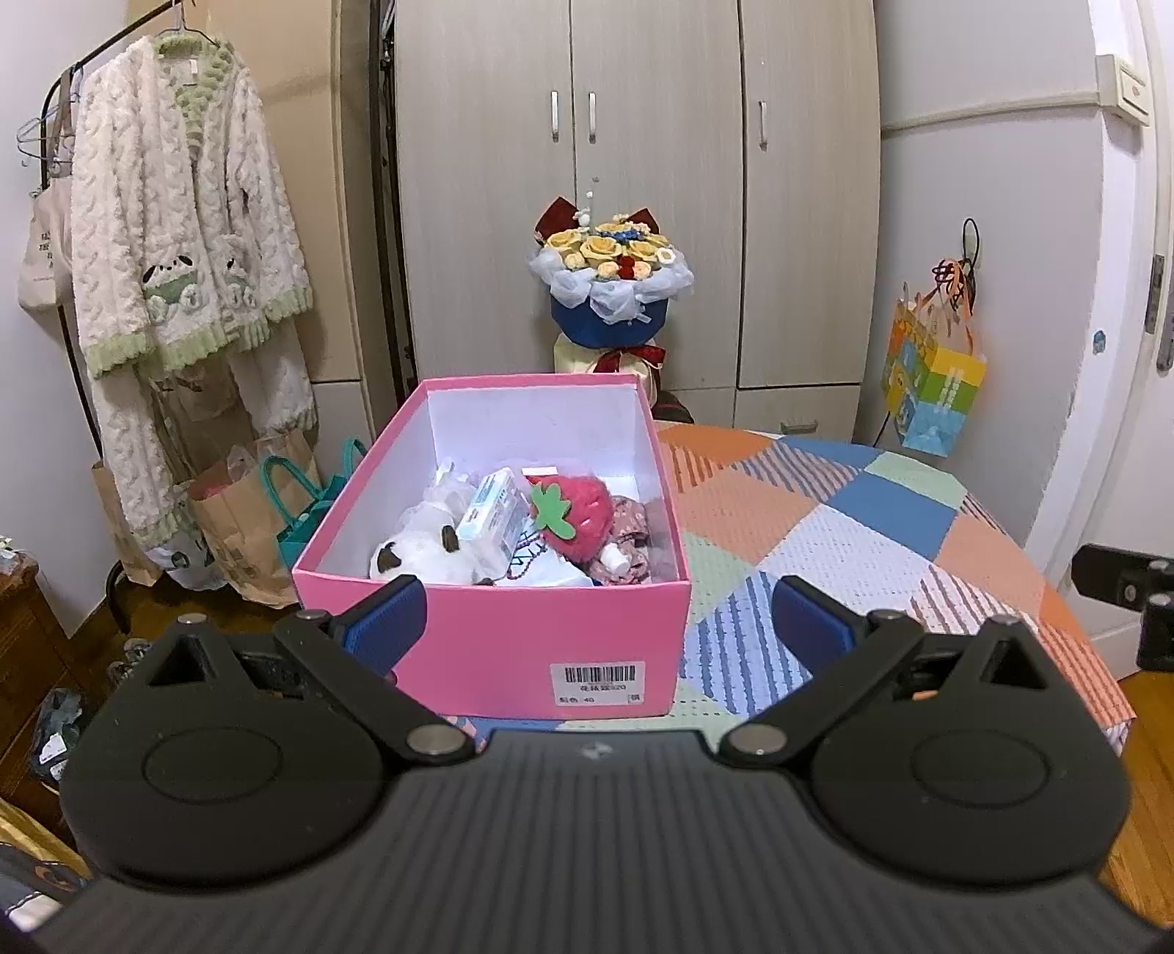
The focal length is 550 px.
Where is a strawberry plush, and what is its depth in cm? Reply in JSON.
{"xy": [572, 508], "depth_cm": 37.9}
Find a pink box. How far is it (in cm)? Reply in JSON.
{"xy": [491, 654], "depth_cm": 27.0}
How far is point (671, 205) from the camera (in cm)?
103.7
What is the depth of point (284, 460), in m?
1.069
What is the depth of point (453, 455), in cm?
53.9
